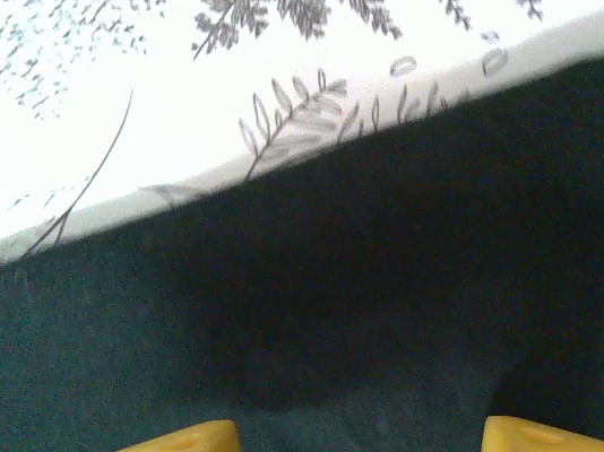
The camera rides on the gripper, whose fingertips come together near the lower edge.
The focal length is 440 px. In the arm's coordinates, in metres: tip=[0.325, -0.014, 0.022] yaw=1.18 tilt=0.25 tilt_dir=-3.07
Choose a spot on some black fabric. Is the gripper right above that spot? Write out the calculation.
Black fabric: pixel (364, 328)
Spot straight below the gripper: (363, 430)
Gap right in the picture ≈ 0.000 m
Gap up in the picture ≈ 0.023 m
Picture right, in the arm's axes = (cos(yaw), sin(yaw)) = (cos(1.18), sin(1.18)) = (0.381, 0.925)
Picture up, in the arm's axes = (-sin(yaw), cos(yaw)) = (-0.925, 0.381)
Move = gap right × picture right + gap up × picture up = 0.000 × (0.381, 0.925) + 0.023 × (-0.925, 0.381) = (-0.021, 0.009) m
New position = tip + move = (0.325, -0.014) + (-0.021, 0.009) = (0.304, -0.005) m
Length of the move = √((-0.021)² + 0.009²) = 0.023 m
Lined up (within 0.02 m)? 0.023 ≥ 0.02, so no
